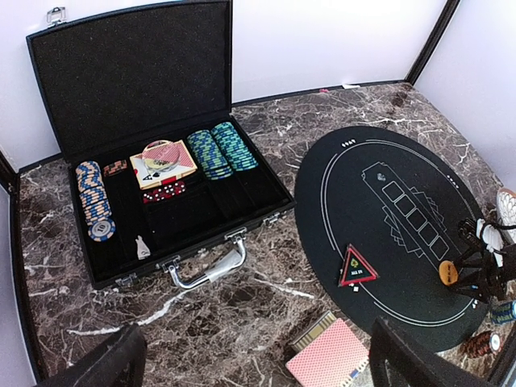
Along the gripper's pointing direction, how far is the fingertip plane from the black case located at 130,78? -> approximately 32.5 centimeters
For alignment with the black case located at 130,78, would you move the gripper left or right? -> left
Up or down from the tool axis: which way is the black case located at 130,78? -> up
